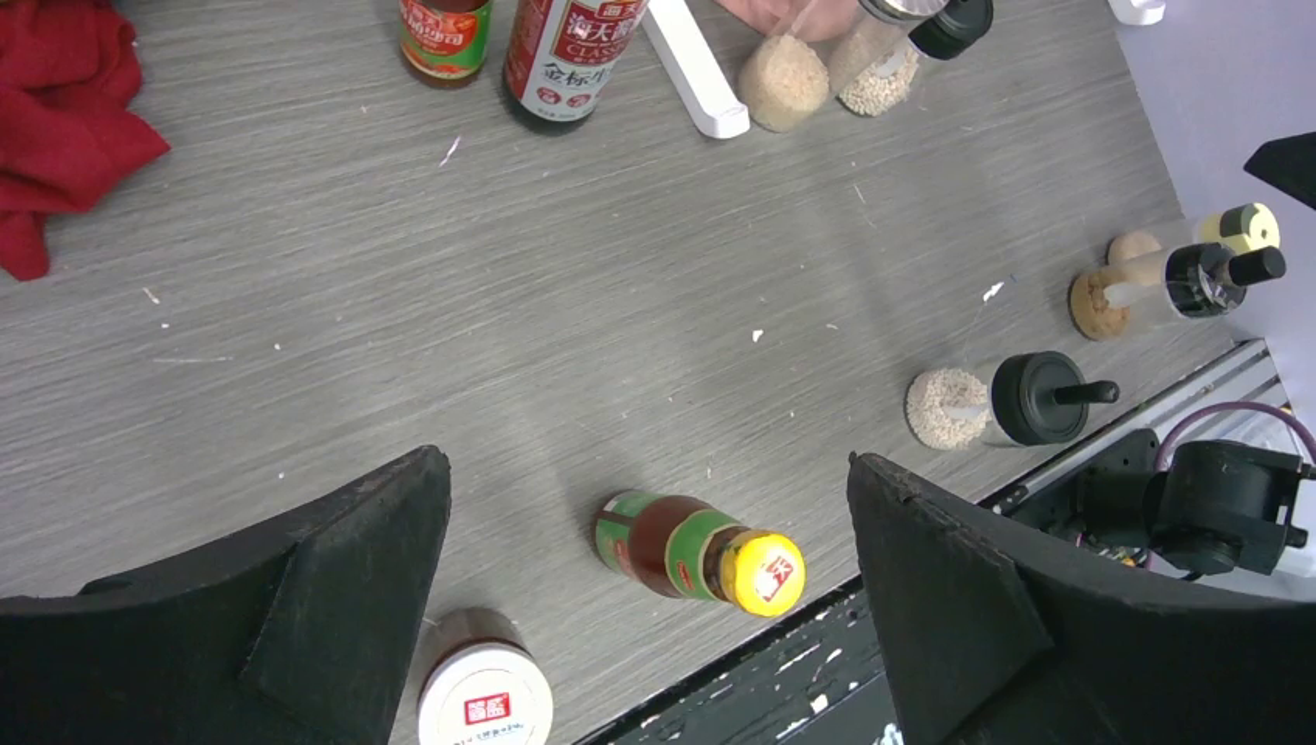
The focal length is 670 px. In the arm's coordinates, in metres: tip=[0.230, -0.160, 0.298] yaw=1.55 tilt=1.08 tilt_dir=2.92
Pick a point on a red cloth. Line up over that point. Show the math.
Red cloth: at (75, 143)
Where the gripper would land: (494, 481)
Gap right in the picture: about -0.212 m
Gap up in the picture: about 0.161 m
Picture right, in the arm's axes = (cos(yaw), sin(yaw)) = (cos(1.55), sin(1.55)) = (0.021, 1.000)
Picture up, in the arm's axes = (-sin(yaw), cos(yaw)) = (-1.000, 0.021)
Move = gap right * picture right + gap up * picture up = -0.212 * (0.021, 1.000) + 0.161 * (-1.000, 0.021) = (-0.165, -0.209) m
Goal = tip + move = (0.230, -0.160) + (-0.165, -0.209) = (0.065, -0.369) m
Distance to move = sqrt((-0.165)^2 + (-0.209)^2) = 0.266 m
Lined up to begin with (within 0.02 m)? 0.266 >= 0.02, so no
